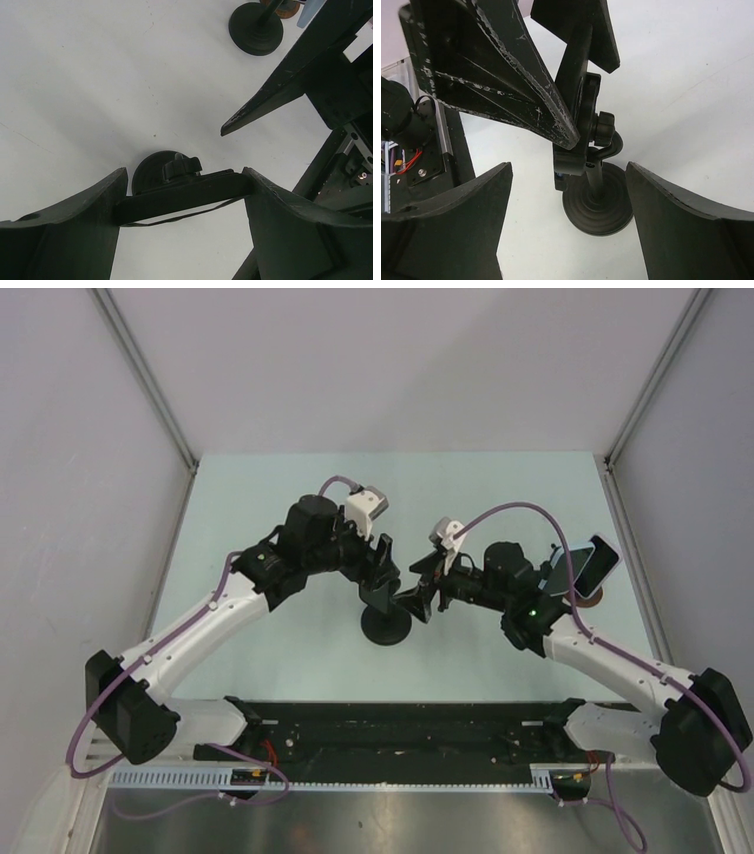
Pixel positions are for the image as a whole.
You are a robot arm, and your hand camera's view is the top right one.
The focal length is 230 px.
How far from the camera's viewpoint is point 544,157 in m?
0.410

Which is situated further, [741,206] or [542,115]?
[741,206]

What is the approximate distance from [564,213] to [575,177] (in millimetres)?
57

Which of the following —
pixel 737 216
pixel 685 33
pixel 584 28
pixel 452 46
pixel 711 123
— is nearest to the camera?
pixel 737 216

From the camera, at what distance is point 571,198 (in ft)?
1.146

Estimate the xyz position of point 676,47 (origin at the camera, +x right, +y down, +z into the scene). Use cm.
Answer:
(23.0, -19.6, 48.5)

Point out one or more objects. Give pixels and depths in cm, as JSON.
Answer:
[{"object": "ribbed black knob", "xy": [604, 125], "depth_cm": 16.7}]

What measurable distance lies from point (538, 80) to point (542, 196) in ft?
0.968

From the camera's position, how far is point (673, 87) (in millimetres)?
434

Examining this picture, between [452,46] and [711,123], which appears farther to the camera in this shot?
[711,123]

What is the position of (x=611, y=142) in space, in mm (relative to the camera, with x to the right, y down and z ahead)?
(32, 2, 174)

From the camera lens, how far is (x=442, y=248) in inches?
2.77

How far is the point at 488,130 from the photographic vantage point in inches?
18.23

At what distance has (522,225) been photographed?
1.172ft

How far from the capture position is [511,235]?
0.352m

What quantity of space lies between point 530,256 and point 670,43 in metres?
0.497

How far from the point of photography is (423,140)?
1.458 ft
